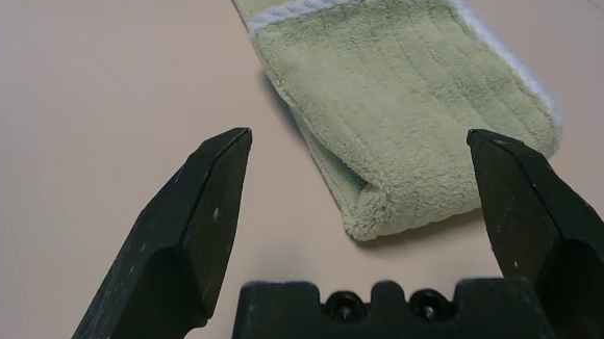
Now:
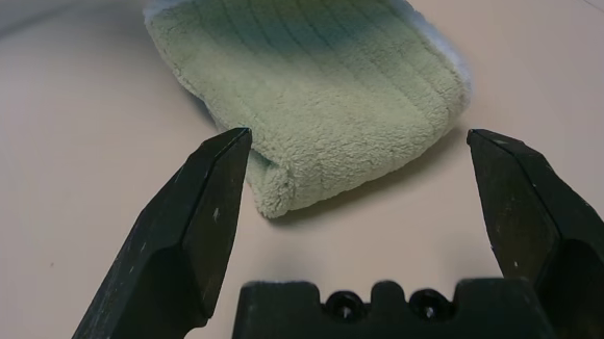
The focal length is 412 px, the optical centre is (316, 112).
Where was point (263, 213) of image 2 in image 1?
[353, 235]
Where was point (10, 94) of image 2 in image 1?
[122, 93]
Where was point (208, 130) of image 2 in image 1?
[298, 147]
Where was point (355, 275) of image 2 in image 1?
hidden
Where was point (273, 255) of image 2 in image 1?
[360, 277]
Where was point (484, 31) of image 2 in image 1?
[567, 73]
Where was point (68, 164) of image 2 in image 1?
[171, 165]
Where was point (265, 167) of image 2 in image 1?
[359, 190]
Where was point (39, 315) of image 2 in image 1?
hidden
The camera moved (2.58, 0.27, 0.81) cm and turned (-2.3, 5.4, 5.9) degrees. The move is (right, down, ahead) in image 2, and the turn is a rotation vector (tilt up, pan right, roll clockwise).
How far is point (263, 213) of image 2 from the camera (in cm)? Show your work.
Same point in image 1: (353, 235)
Lens distortion: small
Corrected for the turn = (353, 235) rotated by (2.3, -5.4, -5.9) degrees = (325, 214)
Shift in x = 325 − 263 = 62 px
Pixels from centre = 325 − 316 = 9 px
Depth = (focal length × move right − pixels from centre × move ahead) / shift = (412 × 2.58 − 9 × 0.81) / 62 = (1062.96 − 7.29) / 62 = 1055.67 / 62 = 17.0 cm
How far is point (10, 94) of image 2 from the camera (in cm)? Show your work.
Same point in image 1: (122, 93)
Lens distortion: small
Corrected for the turn = (122, 93) rotated by (2.3, -5.4, -5.9) degrees = (70, 98)
Shift in x = 70 − 10 = 60 px
Pixels from centre = 70 − 316 = -246 px
Depth = (focal length × move right − pixels from centre × move ahead) / shift = (412 × 2.58 − (-246) × 0.81) / 60 = (1062.96 − (-199.26)) / 60 = 1262.22 / 60 = 21.0 cm
